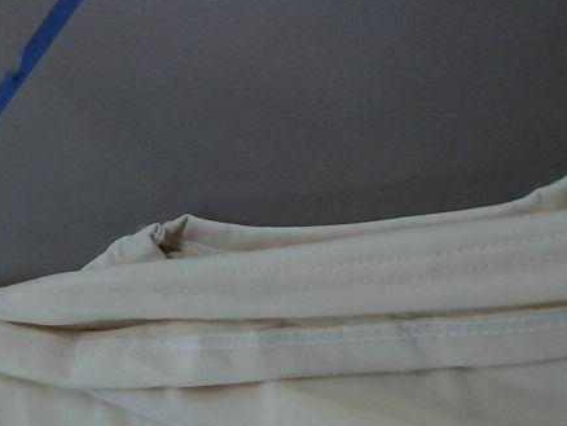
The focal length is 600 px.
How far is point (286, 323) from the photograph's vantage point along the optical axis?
0.765 ft

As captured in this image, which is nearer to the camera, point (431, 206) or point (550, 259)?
point (550, 259)

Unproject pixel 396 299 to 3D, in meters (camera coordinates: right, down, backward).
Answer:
(0.040, 0.030, -0.214)

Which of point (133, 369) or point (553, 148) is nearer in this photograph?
point (553, 148)

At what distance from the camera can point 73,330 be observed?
261 mm

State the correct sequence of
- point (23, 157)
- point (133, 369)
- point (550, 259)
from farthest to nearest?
point (23, 157) > point (133, 369) > point (550, 259)

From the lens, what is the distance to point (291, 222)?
239 millimetres

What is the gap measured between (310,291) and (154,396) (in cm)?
8.3

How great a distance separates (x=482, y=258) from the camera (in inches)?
7.97

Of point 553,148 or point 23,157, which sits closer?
point 553,148

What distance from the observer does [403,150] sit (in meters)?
0.23

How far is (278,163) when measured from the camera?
238 millimetres

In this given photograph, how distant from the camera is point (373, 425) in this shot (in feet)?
0.74

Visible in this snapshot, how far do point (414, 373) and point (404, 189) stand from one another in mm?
68

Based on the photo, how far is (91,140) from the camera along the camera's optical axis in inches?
10.23

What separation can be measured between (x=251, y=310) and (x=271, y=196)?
45 millimetres

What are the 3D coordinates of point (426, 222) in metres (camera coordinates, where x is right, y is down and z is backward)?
(0.052, 0.003, -0.220)

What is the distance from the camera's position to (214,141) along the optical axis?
0.24 m

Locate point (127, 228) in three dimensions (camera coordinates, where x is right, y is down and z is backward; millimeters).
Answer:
(-68, 7, -261)

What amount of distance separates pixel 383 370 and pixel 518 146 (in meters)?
0.10

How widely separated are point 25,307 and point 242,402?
104 mm

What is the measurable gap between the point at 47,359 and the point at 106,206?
0.07 metres

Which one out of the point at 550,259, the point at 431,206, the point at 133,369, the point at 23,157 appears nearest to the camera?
the point at 550,259
